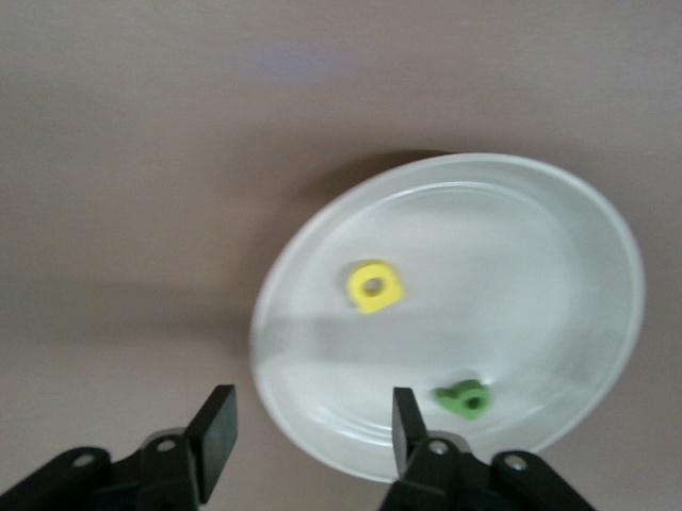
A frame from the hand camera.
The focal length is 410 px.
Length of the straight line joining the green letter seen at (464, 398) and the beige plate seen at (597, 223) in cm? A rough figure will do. 12 cm or so.
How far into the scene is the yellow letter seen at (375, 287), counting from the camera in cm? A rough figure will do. The yellow letter seen at (375, 287) sits about 21 cm away.
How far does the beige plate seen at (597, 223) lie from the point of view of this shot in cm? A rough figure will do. Its depth is about 19 cm.
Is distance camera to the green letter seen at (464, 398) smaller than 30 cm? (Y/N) Y
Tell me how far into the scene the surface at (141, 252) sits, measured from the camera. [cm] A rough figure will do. 20 cm or so.
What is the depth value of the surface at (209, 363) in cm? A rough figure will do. The surface at (209, 363) sits about 23 cm away.
